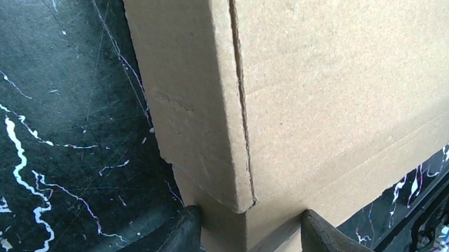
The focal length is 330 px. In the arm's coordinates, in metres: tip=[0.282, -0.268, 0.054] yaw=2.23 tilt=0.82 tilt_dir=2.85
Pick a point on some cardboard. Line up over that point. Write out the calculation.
Cardboard: pixel (316, 85)
Where the gripper would land: (249, 214)
Gap right in the picture ~ 0.007 m
Gap up in the picture ~ 0.060 m
Picture right, in the arm's axes = (cos(yaw), sin(yaw)) = (cos(2.23), sin(2.23)) = (-0.612, 0.790)
Picture up, in the arm's axes = (-sin(yaw), cos(yaw)) = (-0.790, -0.612)
Move = gap right * picture right + gap up * picture up = 0.007 * (-0.612, 0.790) + 0.060 * (-0.790, -0.612) = (-0.052, -0.031) m
Target = tip + move = (0.282, -0.268) + (-0.052, -0.031) = (0.230, -0.299) m
Distance to move = sqrt((-0.052)**2 + (-0.031)**2) = 0.061 m
Lined up before moving (within 0.02 m)? 0.061 >= 0.02, so no
